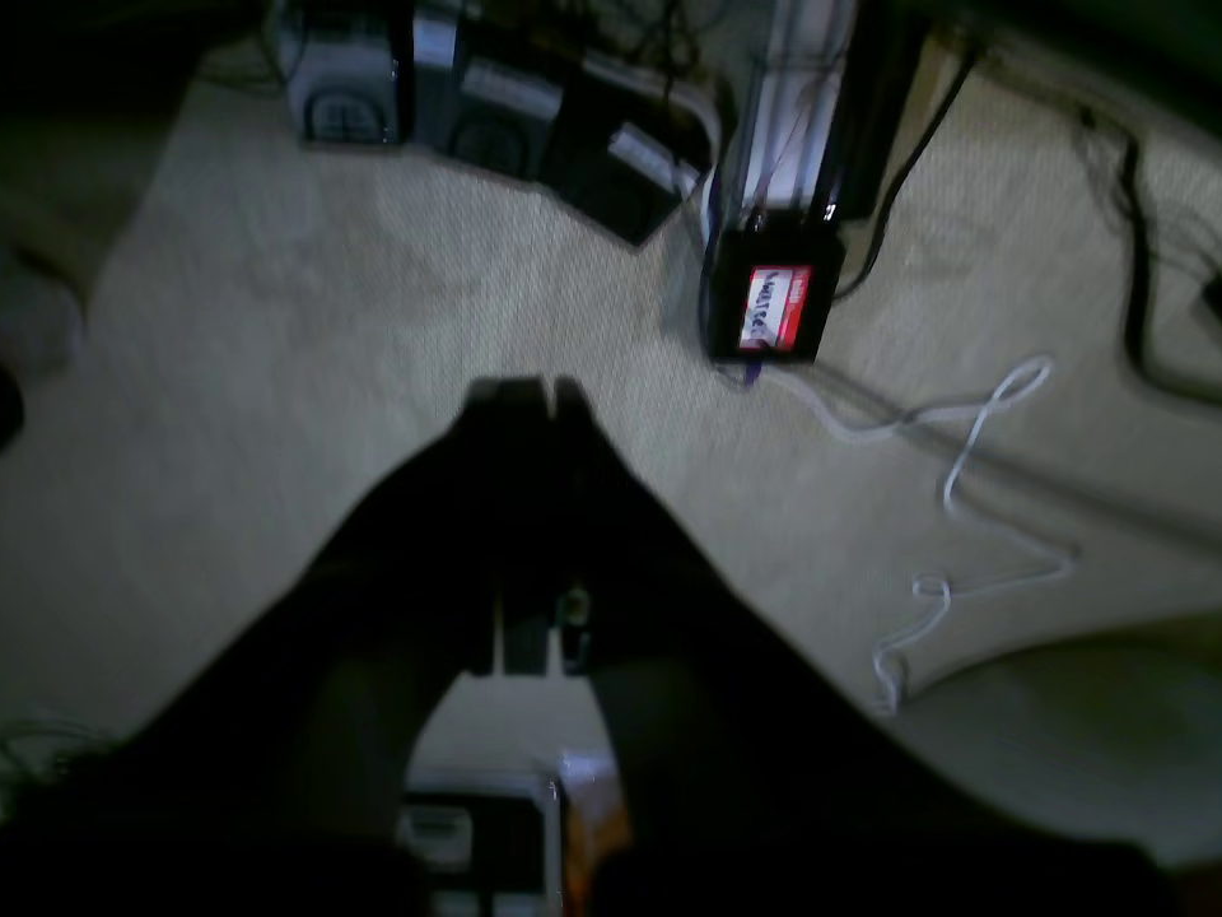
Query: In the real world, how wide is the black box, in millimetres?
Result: 106 mm
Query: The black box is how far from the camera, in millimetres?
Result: 626 mm
